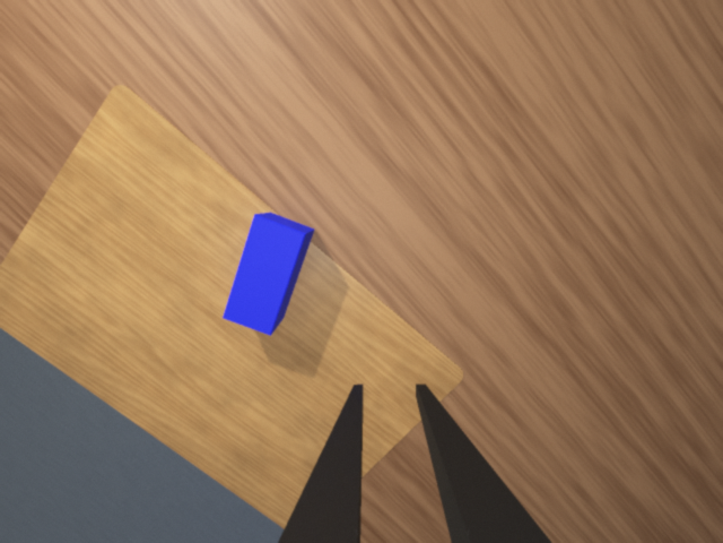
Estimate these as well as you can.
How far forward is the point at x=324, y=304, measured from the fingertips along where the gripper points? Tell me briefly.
It's 19.6 cm.

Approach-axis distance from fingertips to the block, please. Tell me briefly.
Approx. 14.4 cm.

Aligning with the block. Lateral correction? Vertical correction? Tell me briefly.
Jog 9.7 cm left and 3.3 cm up.

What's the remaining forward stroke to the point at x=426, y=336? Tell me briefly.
It's 19.9 cm.

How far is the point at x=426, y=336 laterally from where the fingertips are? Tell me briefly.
It's 5.2 cm right.

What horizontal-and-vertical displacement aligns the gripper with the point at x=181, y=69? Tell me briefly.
18.1 cm left and 21.4 cm up, roughly.

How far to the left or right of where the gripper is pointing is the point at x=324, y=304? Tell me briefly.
5.5 cm left, more or less.

